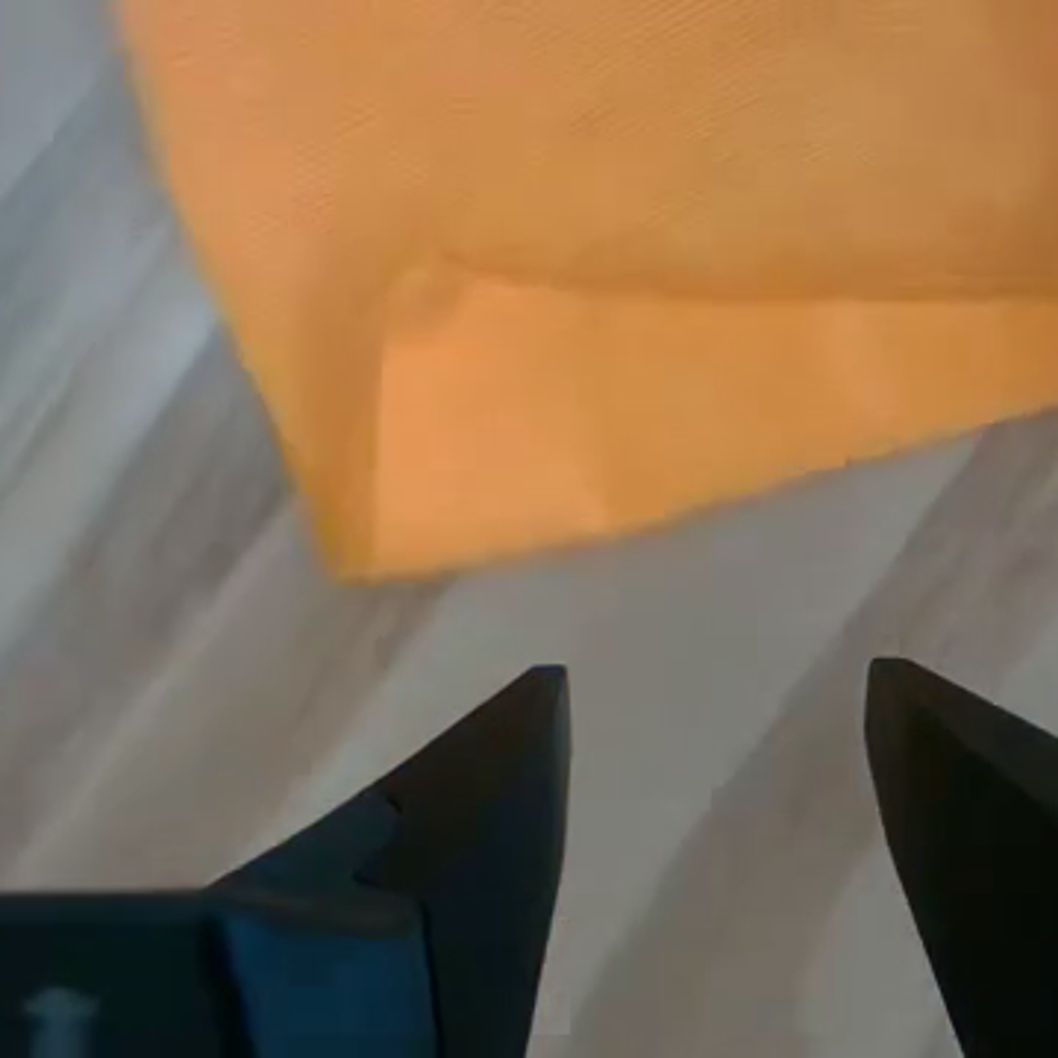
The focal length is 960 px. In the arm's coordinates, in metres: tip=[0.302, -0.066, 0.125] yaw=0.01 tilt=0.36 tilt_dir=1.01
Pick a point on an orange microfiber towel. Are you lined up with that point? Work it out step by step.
Orange microfiber towel: at (653, 251)
Where the gripper would land: (565, 593)
Gap right in the image ~ 0.022 m
Gap up in the image ~ 0.084 m
Image right, in the arm's axes = (cos(yaw), sin(yaw)) = (cos(0.01), sin(0.01)) = (1.000, 0.010)
Image up, in the arm's axes = (-sin(yaw), cos(yaw)) = (-0.010, 1.000)
Move = gap right * image right + gap up * image up = 0.022 * (1.000, 0.010) + 0.084 * (-0.010, 1.000) = (0.021, 0.084) m
Goal = tip + move = (0.302, -0.066) + (0.021, 0.084) = (0.323, 0.018) m
Length of the move = sqrt(0.021**2 + 0.084**2) = 0.087 m
Lined up (within 0.02 m)? 0.087 >= 0.02, so no
